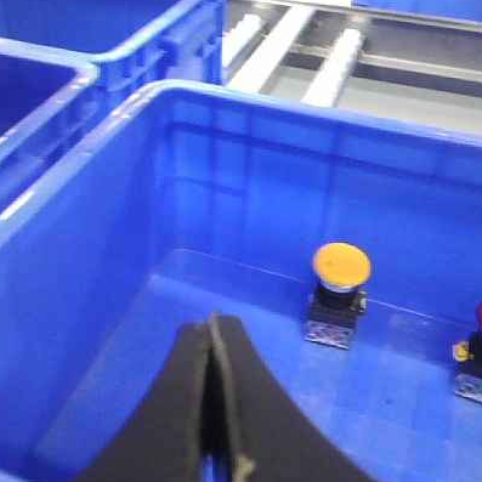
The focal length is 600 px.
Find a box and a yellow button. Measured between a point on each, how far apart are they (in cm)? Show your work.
Box: at (193, 208), depth: about 50.5 cm
Yellow button: at (341, 264), depth: about 41.2 cm
Offset across the image: about 10.9 cm
Depth offset = 50.5 - 41.2 = 9.3 cm
Total distance = sqrt(offset across the image^2 + depth offset^2) = sqrt(10.9^2 + 9.3^2) = 14.3 cm
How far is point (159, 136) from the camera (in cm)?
45.6
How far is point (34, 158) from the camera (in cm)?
40.3
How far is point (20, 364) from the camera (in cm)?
34.3
